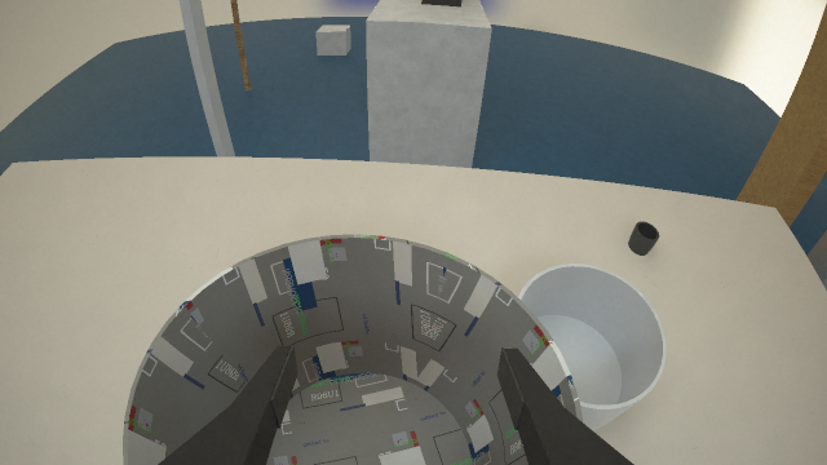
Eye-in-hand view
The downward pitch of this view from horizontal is 45 degrees.
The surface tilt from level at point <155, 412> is 80 degrees.
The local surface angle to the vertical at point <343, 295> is 12 degrees.
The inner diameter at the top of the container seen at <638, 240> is 1.2 in.
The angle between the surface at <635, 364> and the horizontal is 88 degrees.
